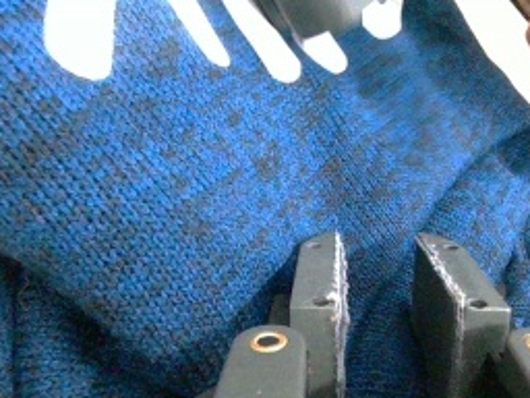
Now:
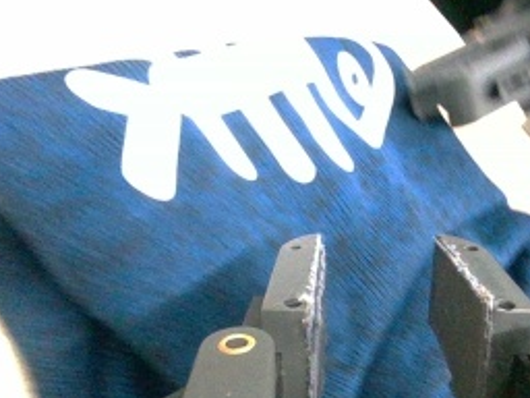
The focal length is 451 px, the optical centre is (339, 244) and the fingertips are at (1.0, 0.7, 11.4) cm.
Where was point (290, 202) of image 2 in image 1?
[273, 109]
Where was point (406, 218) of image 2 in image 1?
[420, 139]
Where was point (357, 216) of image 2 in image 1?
[356, 134]
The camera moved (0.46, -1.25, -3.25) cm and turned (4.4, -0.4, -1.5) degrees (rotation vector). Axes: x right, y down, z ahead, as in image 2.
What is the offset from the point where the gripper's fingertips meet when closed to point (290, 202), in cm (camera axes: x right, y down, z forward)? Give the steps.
Same point in image 1: (273, 109)
Lens distortion: small
With the camera's turn undone = (273, 109) rotated by (-4.4, 0.4, 1.5) degrees = (281, 144)
Shift in y = 144 - 202 = -58 px
Pixels from centre = 144 - 244 = -100 px
Depth = (focal length · move down - pixels from centre · move ahead) / shift = (451 · (-1.25) - (-100) · (-3.25)) / (-58) = (-563.75 - 325) / (-58) = -888.75 / (-58) = 15.3 cm
Right of the camera = (x - centre x) · depth / focal length = (290 - 339) · 15.3 / 451 = -1.7 cm
Down from the camera = (y - centre y) · depth / focal length = (202 - 244) · 15.3 / 451 = -1.4 cm
From the fingertips = (right, down, depth) - fingertips = (-1.7, -1.4, 15.3) - (1.0, 0.7, 11.4) = (-2.7, -2.1, 3.9) cm
Between the fingers? no
